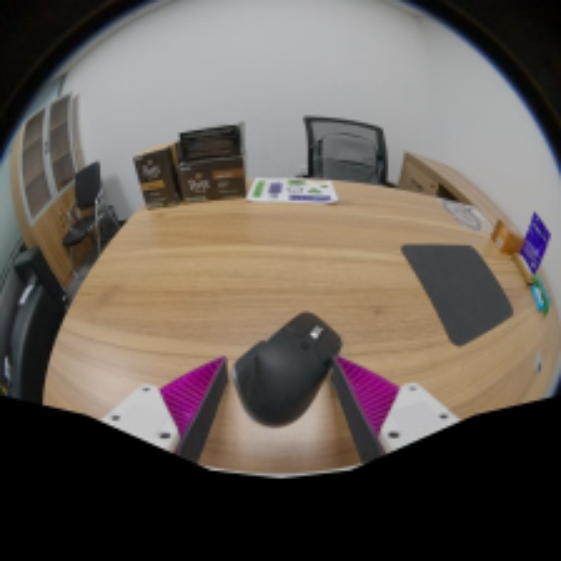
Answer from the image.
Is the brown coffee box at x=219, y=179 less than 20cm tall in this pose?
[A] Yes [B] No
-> A
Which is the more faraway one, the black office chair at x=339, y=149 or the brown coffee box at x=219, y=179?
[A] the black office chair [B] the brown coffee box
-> A
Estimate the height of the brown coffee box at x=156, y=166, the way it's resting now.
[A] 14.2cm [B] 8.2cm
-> A
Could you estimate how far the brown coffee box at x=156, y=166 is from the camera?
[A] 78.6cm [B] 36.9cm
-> B
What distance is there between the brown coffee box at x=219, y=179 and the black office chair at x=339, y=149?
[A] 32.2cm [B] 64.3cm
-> B
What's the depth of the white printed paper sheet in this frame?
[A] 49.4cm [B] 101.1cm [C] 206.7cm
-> A
